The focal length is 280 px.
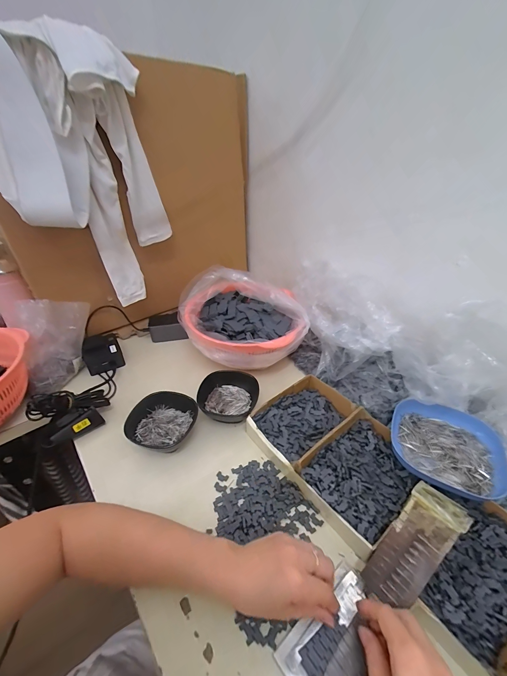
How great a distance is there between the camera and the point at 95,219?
534 millimetres

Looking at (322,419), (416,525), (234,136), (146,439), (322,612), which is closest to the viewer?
(322,612)

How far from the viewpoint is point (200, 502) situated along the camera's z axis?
0.397 metres

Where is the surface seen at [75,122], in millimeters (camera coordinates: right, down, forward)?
(-266, -322, 419)

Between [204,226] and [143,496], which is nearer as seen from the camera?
[143,496]

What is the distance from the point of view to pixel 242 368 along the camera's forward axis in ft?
1.850

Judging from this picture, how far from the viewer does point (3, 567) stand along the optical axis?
0.246 meters

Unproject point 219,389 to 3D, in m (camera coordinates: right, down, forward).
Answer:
(-0.067, 0.100, 0.547)

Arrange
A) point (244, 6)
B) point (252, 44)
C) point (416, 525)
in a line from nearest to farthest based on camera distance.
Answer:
point (416, 525) → point (244, 6) → point (252, 44)

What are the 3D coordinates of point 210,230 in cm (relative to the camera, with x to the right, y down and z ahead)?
(-14.7, -36.7, 95.9)

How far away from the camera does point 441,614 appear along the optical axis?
11.08 inches

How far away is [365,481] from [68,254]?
2.062 ft

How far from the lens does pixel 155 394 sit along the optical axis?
19.62 inches

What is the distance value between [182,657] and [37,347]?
21.09 inches

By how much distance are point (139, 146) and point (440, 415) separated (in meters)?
0.702

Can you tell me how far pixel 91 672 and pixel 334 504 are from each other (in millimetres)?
377

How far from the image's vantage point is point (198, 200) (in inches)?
32.97

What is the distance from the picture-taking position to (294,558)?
0.271m

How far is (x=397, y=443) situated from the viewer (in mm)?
413

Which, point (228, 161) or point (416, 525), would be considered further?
point (228, 161)

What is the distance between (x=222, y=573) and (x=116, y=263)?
0.557m

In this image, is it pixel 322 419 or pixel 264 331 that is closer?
pixel 322 419

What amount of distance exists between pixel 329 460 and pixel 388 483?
0.287ft
